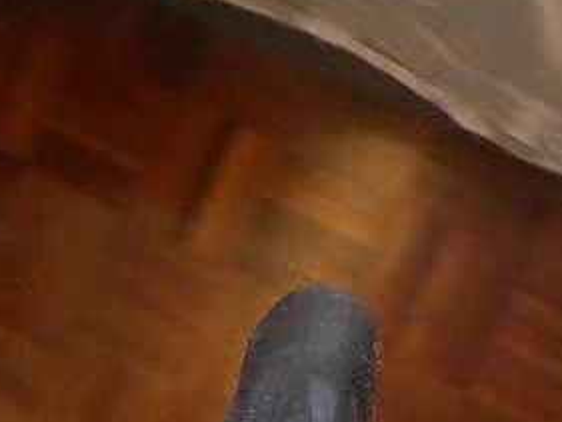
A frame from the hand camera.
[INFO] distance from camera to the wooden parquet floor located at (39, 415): 89 cm.
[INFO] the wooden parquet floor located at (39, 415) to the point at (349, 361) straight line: 87 cm.
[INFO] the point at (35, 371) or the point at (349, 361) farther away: The point at (35, 371).
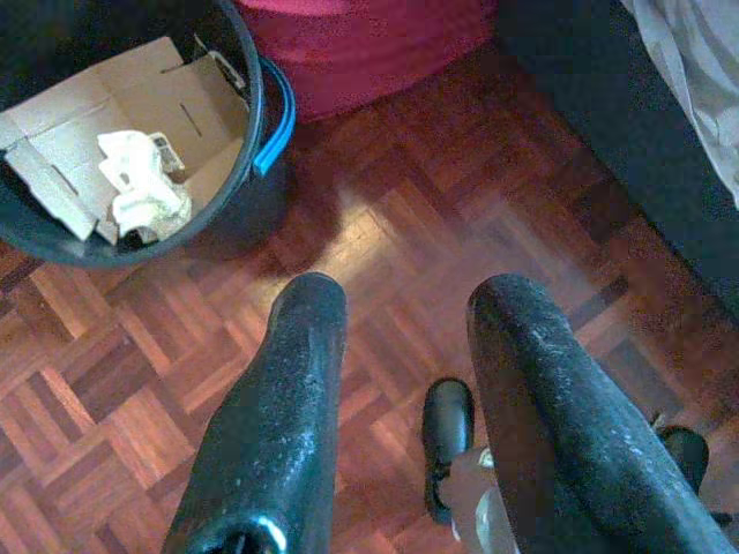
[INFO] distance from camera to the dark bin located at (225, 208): 41 cm.
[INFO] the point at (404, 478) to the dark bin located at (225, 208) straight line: 45 cm.
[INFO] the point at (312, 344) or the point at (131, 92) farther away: The point at (131, 92).
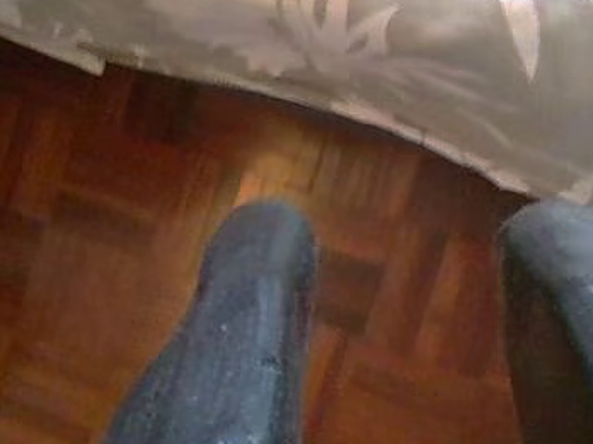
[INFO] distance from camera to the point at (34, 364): 79 cm.
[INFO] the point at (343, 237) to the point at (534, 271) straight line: 60 cm.
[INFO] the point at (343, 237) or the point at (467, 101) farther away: The point at (343, 237).
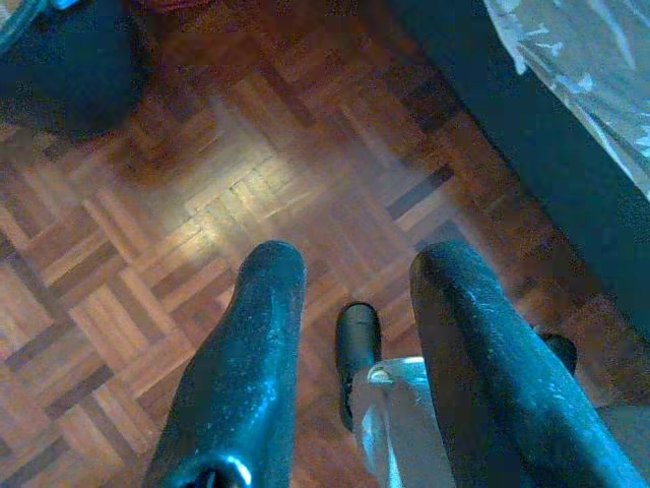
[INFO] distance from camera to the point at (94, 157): 64 cm.
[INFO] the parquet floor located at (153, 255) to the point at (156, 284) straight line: 4 cm.
